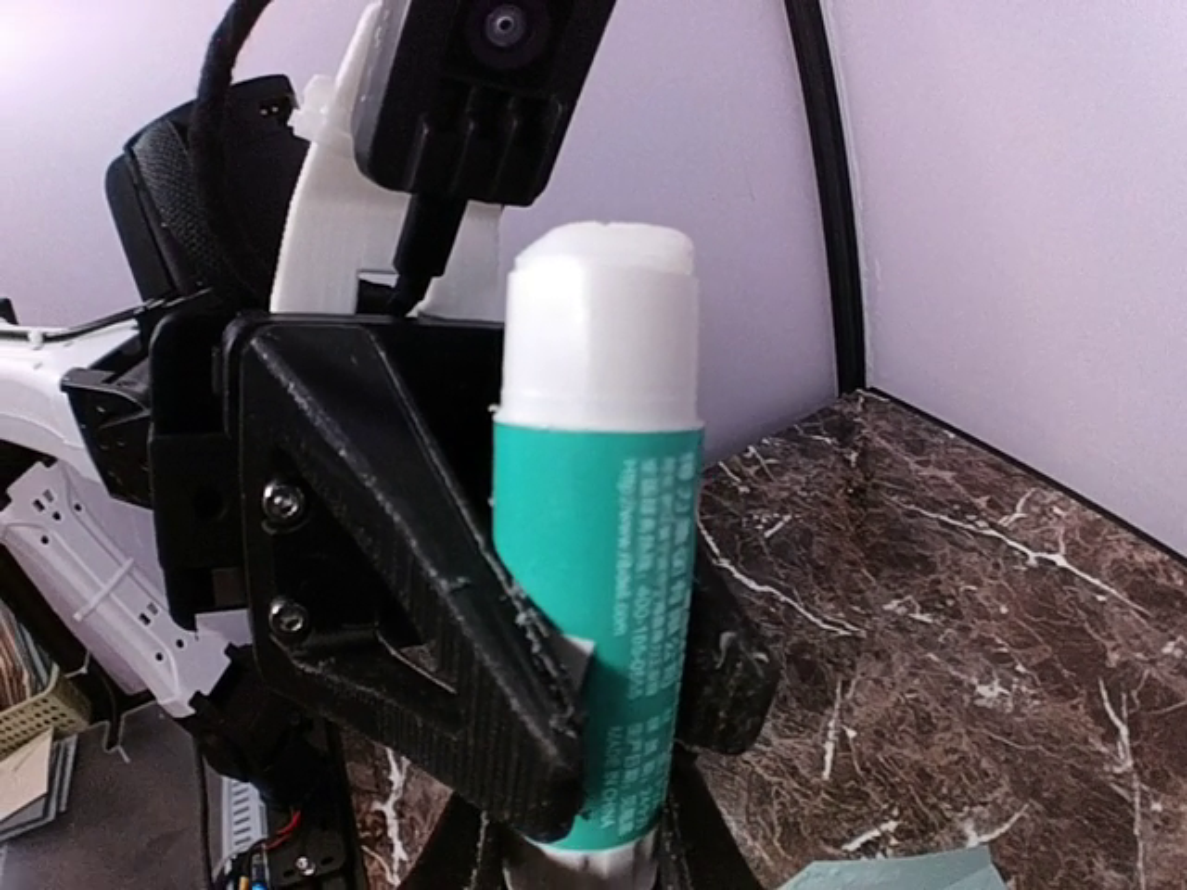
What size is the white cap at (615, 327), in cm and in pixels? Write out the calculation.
True size ≈ 2.0 cm
Edges: (507, 327), (698, 327)
Size in the image = 698 - 507 = 191 px
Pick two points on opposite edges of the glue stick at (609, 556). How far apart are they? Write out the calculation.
True size ≈ 2.1 cm
Edges: (499, 554), (692, 559)
Size in the image = √((692 - 499)² + (559 - 554)²) = 193 px
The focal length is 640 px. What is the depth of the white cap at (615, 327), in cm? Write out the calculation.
Distance from the camera = focal length · true size / size in the image = 640 · 2.0 / 191 = 6.7 cm
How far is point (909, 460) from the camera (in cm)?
61.7
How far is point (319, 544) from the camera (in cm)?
9.3
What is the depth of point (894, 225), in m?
0.631
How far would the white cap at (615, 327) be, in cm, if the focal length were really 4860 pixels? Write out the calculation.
Distance from the camera = focal length · true size / size in the image = 4860 · 2.0 / 191 = 50.9 cm
